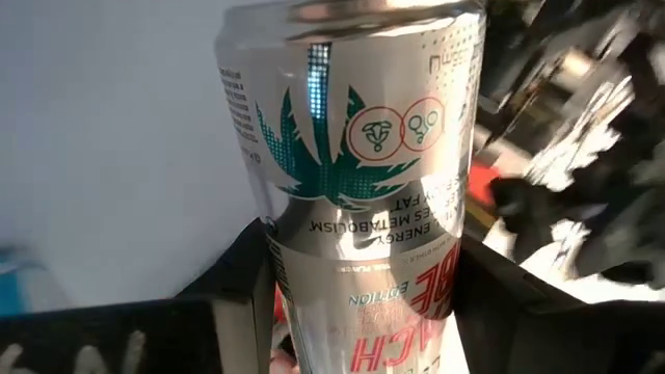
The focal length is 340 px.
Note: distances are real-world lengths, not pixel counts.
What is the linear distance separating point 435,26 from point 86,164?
222 mm

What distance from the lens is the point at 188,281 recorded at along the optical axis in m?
0.418

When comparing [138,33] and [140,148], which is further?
[140,148]

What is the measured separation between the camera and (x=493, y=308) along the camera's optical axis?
7.4cm

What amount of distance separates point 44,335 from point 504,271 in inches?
3.16

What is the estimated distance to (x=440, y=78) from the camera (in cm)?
6.1

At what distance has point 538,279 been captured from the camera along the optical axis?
0.073 m

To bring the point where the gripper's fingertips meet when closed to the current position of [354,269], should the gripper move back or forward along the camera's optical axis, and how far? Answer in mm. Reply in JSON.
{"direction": "back", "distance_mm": 35}

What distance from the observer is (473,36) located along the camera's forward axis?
0.062 metres

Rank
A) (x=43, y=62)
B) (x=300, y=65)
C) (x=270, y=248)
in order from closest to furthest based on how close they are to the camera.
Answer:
1. (x=300, y=65)
2. (x=270, y=248)
3. (x=43, y=62)

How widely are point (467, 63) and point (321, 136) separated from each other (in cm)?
3.1

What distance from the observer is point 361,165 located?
6.4cm

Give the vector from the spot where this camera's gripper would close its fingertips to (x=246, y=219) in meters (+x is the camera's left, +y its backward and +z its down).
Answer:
(0.128, -0.333, 0.022)

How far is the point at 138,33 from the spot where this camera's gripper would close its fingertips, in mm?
168

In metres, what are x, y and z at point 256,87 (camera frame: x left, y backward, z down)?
(0.015, -0.062, -0.019)

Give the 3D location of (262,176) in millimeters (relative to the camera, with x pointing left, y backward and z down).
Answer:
(16, -73, -3)

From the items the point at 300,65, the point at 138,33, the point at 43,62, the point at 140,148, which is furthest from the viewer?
the point at 140,148

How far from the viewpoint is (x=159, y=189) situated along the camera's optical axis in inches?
10.54

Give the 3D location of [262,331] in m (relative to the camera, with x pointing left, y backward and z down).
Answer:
(0.017, -0.077, 0.033)

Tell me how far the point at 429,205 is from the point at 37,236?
0.247 m

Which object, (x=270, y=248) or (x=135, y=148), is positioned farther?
(x=135, y=148)

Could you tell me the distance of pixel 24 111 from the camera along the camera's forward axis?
0.519 feet

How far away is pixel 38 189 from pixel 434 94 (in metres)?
0.225

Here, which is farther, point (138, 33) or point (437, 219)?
point (138, 33)

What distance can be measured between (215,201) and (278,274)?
288mm

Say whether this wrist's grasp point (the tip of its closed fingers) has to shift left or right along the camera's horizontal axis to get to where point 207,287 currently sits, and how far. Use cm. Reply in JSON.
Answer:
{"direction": "left", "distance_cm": 3.6}

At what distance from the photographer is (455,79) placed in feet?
0.205
